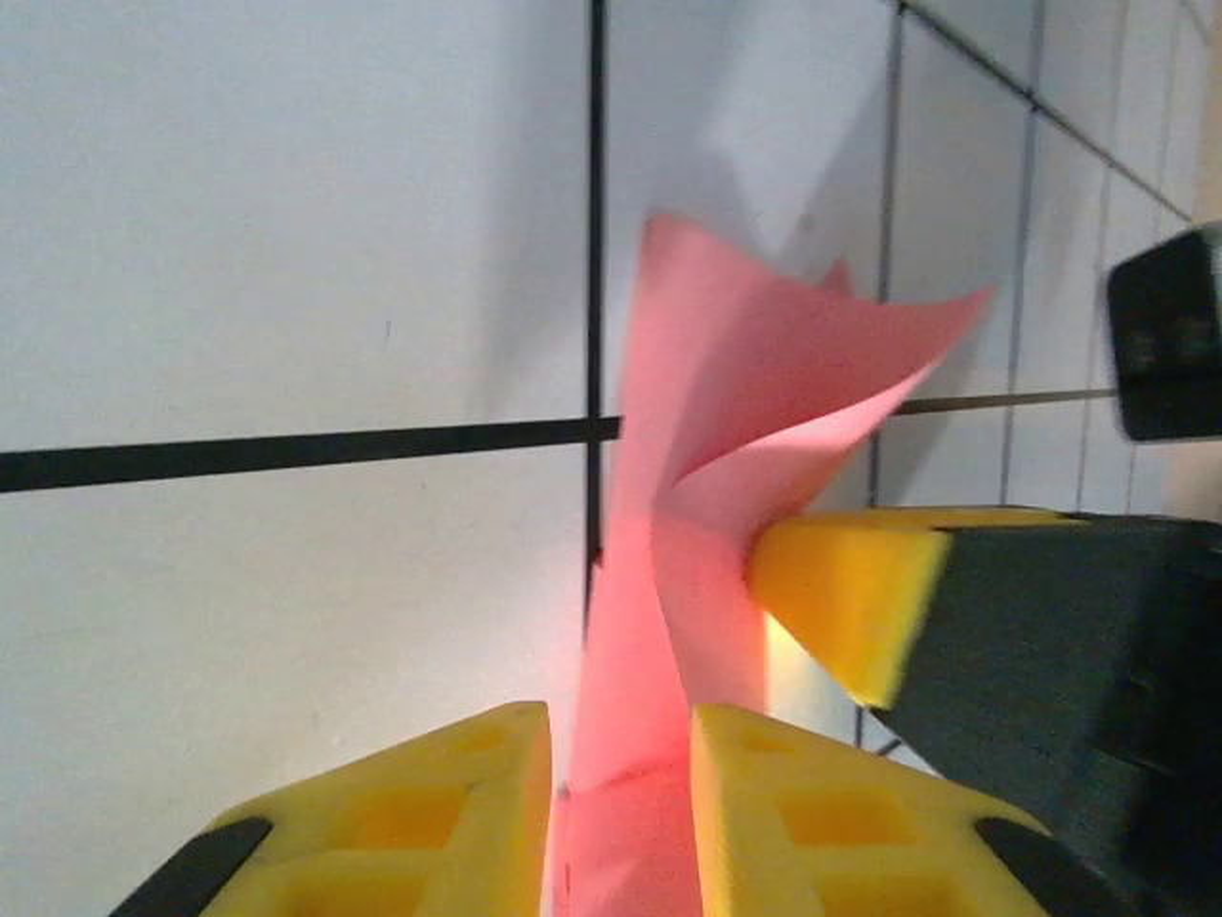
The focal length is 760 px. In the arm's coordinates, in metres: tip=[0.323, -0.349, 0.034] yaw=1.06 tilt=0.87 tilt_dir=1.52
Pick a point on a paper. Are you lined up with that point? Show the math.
Paper: at (760, 377)
Spot straight below the gripper: (474, 672)
Gap right in the image ≈ 0.067 m
Gap up in the image ≈ 0.044 m
Image right, in the arm's axes = (cos(yaw), sin(yaw)) = (cos(1.06), sin(1.06)) = (0.489, 0.872)
Image up, in the arm's axes = (-sin(yaw), cos(yaw)) = (-0.872, 0.489)
Move = gap right · image right + gap up · image up = 0.067 · (0.489, 0.872) + 0.044 · (-0.872, 0.489) = (-0.006, 0.080) m
Target = tip + move = (0.323, -0.349) + (-0.006, 0.080) = (0.317, -0.269) m
Length of the move = √((-0.006)² + 0.080²) = 0.080 m
Lined up (within 0.02 m)? 0.080 ≥ 0.02, so no
